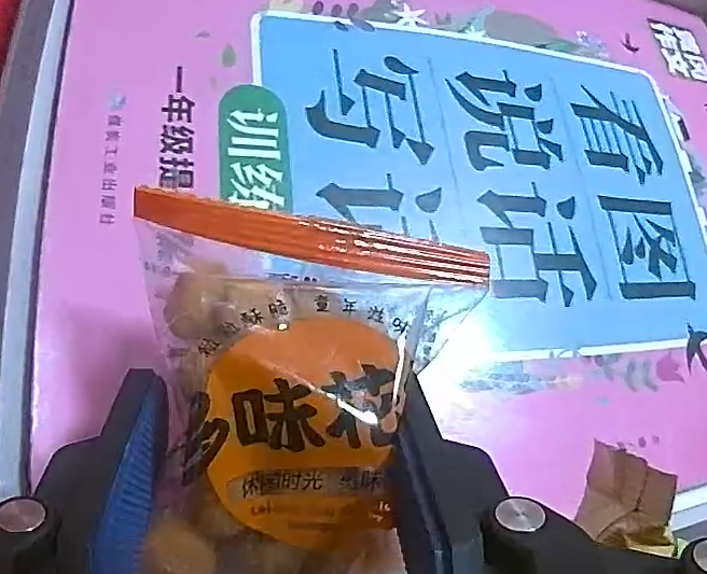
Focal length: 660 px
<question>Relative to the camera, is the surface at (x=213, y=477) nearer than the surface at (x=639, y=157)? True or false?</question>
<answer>True.</answer>
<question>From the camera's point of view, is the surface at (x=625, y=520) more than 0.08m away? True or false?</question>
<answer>True.</answer>
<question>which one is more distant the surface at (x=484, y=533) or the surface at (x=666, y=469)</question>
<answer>surface at (x=666, y=469)</answer>
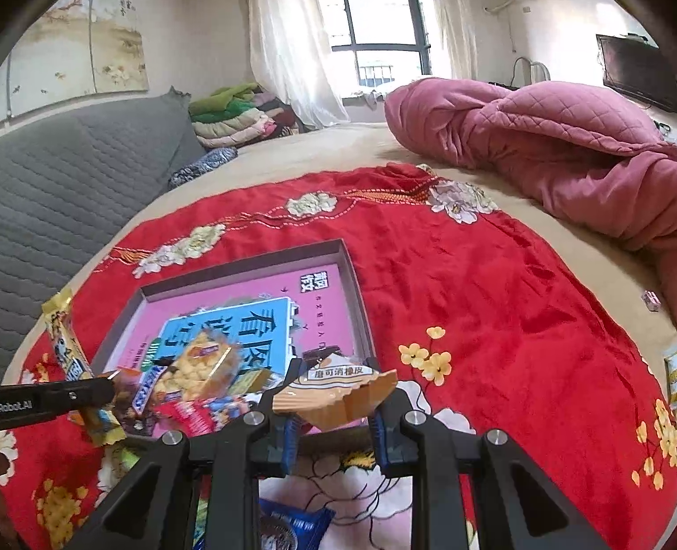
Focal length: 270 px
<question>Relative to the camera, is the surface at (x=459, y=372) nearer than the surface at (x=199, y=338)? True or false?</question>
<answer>True.</answer>
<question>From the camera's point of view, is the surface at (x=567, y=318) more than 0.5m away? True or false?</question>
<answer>False.</answer>
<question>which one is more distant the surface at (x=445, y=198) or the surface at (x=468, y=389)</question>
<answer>surface at (x=445, y=198)</answer>
